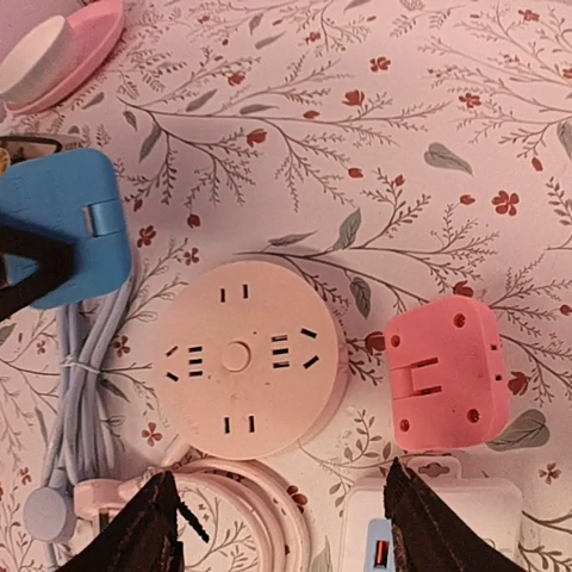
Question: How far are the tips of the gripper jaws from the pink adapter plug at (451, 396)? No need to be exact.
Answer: 9 cm

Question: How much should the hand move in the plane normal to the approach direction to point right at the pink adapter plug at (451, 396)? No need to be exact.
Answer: right by 7 cm; down by 2 cm

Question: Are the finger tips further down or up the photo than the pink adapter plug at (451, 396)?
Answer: down

